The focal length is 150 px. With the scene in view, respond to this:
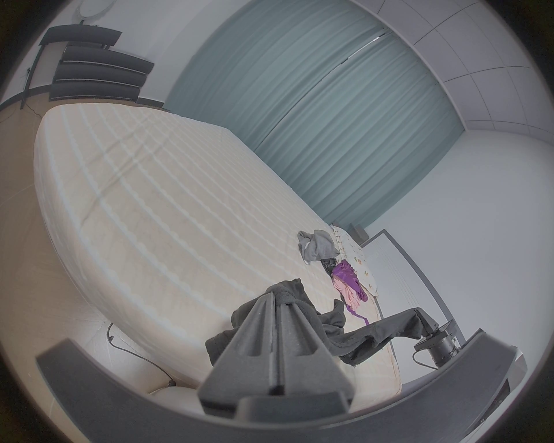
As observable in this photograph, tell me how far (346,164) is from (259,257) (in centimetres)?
157.7

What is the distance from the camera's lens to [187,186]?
1.369 feet

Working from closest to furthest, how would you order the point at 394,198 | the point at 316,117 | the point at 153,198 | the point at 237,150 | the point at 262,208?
the point at 153,198, the point at 262,208, the point at 237,150, the point at 316,117, the point at 394,198

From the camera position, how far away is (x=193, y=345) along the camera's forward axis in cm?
18.6

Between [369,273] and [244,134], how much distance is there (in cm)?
190.7

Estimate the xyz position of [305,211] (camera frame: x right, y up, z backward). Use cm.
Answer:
(23.9, 8.0, -122.2)

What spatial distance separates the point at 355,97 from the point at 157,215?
1972 mm

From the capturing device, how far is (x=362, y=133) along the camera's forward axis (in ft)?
4.49

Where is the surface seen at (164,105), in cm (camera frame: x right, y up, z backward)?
(-166.3, 171.7, -152.4)

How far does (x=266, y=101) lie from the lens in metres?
1.39

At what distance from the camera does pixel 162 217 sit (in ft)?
0.97

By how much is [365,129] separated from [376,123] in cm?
16.7

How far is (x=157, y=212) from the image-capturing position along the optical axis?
28.9cm

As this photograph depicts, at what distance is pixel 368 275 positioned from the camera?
102.4cm

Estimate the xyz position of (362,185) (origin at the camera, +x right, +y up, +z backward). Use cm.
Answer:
(102.4, 43.2, -161.3)

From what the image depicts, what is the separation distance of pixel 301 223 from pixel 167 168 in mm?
770

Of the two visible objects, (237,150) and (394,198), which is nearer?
(237,150)

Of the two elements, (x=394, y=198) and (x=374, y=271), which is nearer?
(x=374, y=271)

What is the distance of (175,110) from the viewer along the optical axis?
155.3cm

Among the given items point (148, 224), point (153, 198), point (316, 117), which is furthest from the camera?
point (316, 117)

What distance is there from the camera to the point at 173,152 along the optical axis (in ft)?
1.52

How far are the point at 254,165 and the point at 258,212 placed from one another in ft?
1.97

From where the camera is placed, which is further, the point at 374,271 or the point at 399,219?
the point at 399,219
